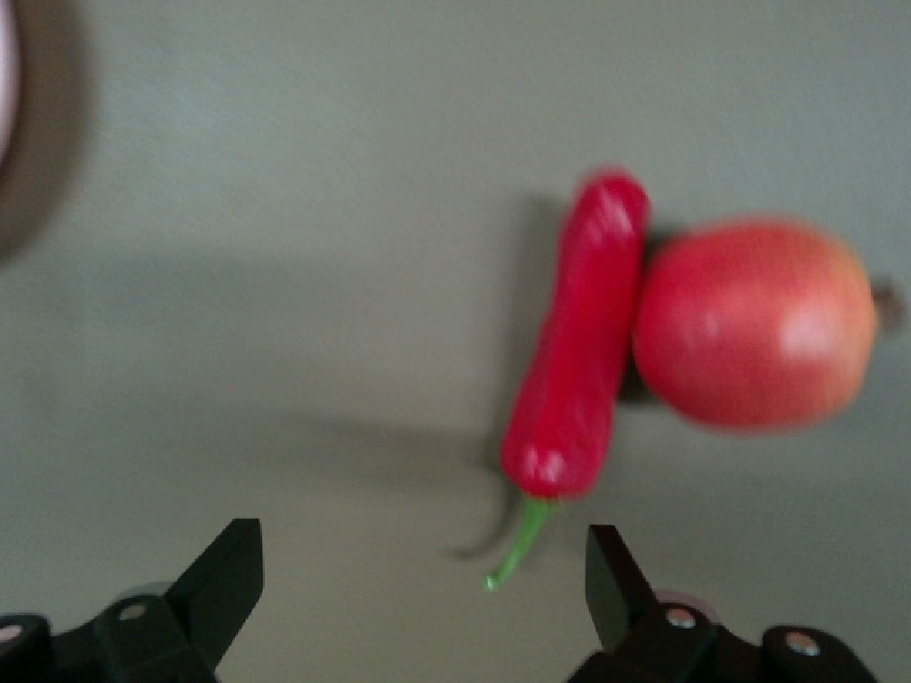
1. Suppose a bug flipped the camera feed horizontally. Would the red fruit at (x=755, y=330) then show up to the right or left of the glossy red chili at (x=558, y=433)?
left
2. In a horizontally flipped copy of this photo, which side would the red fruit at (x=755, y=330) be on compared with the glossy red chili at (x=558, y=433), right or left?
left
